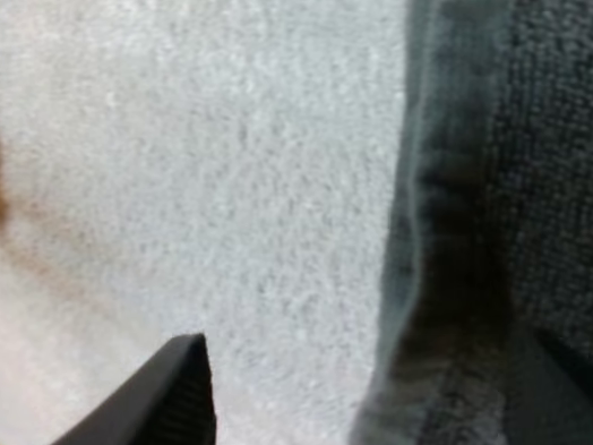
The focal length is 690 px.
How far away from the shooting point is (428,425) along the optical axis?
15.4 cm

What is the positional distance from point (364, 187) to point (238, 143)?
2.02 inches

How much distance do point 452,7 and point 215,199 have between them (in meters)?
0.117

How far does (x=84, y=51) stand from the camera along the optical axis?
0.265m

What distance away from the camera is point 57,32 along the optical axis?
27.5 centimetres

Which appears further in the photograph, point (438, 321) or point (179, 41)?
point (179, 41)

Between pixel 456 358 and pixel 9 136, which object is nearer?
pixel 456 358

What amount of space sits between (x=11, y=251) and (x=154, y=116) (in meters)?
0.157

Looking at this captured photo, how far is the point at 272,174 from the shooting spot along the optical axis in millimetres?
207

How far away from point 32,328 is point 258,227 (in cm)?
19.9

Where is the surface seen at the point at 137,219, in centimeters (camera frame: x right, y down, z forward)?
(-6.1, -0.1, 26.7)

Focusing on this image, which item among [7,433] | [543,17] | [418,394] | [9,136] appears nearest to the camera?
[543,17]

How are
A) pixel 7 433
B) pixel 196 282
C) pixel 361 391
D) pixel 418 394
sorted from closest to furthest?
1. pixel 418 394
2. pixel 361 391
3. pixel 196 282
4. pixel 7 433

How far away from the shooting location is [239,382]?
0.245m

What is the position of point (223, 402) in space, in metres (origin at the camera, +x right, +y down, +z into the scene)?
(-0.027, 0.066, 0.255)

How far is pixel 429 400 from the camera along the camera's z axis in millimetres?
153

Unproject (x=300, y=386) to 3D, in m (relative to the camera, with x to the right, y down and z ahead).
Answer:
(0.001, 0.053, 0.221)

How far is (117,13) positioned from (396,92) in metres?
0.122

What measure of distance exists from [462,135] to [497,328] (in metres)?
0.041

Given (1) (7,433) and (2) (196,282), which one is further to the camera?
(1) (7,433)

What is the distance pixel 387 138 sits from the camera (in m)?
0.173

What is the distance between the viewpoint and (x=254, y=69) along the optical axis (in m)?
0.202

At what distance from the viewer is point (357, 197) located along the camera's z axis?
185 millimetres
